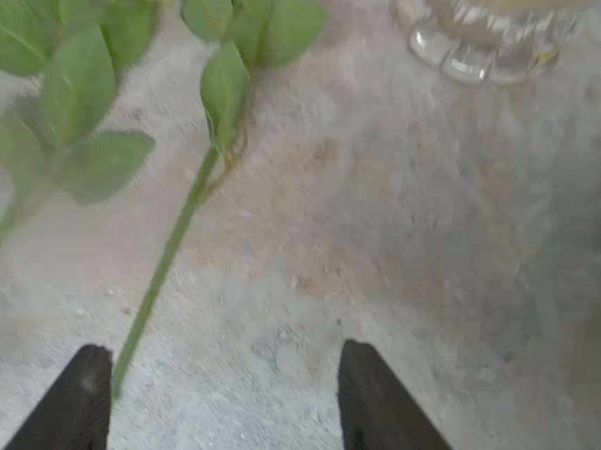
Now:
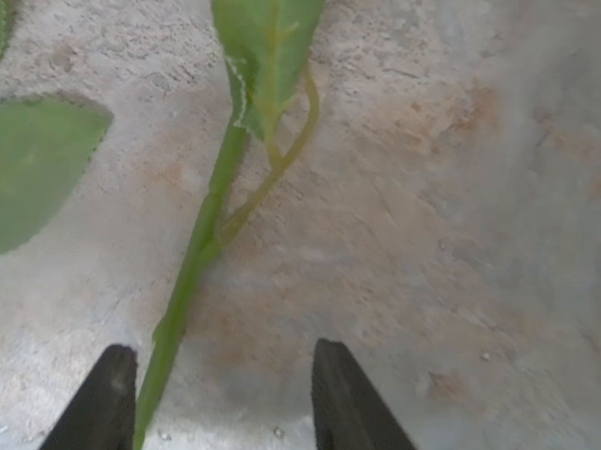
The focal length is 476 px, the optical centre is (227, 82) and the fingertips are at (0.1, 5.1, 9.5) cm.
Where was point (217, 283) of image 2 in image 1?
[197, 224]
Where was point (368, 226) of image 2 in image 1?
[272, 201]
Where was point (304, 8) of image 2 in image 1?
[235, 91]
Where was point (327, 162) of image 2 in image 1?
[254, 170]
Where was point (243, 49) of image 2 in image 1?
[212, 109]
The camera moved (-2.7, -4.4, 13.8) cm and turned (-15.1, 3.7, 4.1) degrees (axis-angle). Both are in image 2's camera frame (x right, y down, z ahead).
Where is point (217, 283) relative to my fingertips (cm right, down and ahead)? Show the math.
In image 1: (197, 224)
Lens distortion: small
Corrected for the turn = (197, 224) rotated by (15.1, -3.7, -4.1) degrees = (173, 98)
Disparity in y = 98 - 283 = -185 px
Pixels from centre = 98 - 82 = 16 px
Depth = (focal length * move down - pixels from centre * move ahead) / disparity = (476 * (-4.4) - 16 * 13.8) / (-185) = (-2094.4 - 220.8) / (-185) = -2315.2 / (-185) = 12.5 cm
Right of the camera ~ -0.2 cm
Down from the camera ~ 4.9 cm
From the fingertips = (right, down, depth) - fingertips = (-0.2, 4.9, 12.5) - (0.1, 5.1, 9.5) = (-0.3, -0.2, 3.0) cm
If I closed now, would that point be between the fingertips? no
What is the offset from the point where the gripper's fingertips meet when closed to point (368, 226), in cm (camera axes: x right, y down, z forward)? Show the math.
In image 1: (272, 201)
Lens distortion: small
Corrected for the turn = (272, 201) rotated by (15.1, -3.7, -4.1) degrees = (244, 71)
Disparity in y = 71 - 226 = -155 px
Pixels from centre = 71 - 82 = -11 px
Depth = (focal length * move down - pixels from centre * move ahead) / disparity = (476 * (-4.4) - (-11) * 13.8) / (-155) = (-2094.4 - (-151.8)) / (-155) = -1942.6 / (-155) = 12.5 cm
Right of the camera ~ 3.7 cm
Down from the camera ~ 3.5 cm
From the fingertips = (right, down, depth) - fingertips = (3.7, 3.5, 12.5) - (0.1, 5.1, 9.5) = (3.6, -1.6, 3.0) cm
If I closed now, would that point be between the fingertips? no
